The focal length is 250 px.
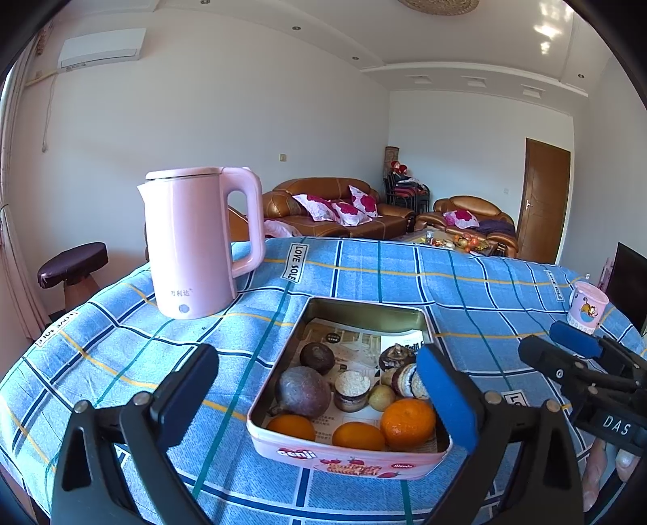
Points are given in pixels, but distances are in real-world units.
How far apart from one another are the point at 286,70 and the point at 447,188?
10.306 feet

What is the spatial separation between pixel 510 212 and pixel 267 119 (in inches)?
151.42

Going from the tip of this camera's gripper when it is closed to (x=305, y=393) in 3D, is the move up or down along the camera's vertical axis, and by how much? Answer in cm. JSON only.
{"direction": "down", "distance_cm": 5.8}

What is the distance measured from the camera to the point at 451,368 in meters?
0.084

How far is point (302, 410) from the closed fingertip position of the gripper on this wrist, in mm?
87

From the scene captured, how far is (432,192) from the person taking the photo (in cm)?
383.4

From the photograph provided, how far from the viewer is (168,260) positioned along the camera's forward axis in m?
0.302

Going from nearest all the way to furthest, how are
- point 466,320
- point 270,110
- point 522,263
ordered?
point 466,320
point 522,263
point 270,110

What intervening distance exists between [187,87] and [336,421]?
8.422 feet

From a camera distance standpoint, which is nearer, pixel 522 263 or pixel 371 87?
pixel 522 263

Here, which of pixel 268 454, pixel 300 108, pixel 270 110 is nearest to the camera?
pixel 268 454

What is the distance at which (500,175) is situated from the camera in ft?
9.716

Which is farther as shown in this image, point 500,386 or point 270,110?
point 270,110

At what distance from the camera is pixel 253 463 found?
0.490ft

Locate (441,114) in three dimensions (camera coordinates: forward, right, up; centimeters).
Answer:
(324.6, 220.4, 284.7)

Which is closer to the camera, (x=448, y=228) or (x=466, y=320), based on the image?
(x=466, y=320)

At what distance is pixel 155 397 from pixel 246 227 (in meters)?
1.139

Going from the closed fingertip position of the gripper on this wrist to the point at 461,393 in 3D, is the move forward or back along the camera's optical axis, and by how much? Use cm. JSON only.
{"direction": "back", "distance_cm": 6.2}

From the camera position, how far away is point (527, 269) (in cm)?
42.2

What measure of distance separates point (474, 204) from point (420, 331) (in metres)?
3.862

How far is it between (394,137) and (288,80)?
2530 mm

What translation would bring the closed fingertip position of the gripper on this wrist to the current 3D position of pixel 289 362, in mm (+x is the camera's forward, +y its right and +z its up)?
(112, -27, -54)

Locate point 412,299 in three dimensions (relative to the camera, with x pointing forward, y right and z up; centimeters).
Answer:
(39.3, 16.2, -3.8)

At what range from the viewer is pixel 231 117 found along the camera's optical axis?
196.8 cm

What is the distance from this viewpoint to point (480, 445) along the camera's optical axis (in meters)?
0.044

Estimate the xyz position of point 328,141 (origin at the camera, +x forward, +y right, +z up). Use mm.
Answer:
(3031, 172, 1853)

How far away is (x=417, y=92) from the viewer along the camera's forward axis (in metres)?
3.339
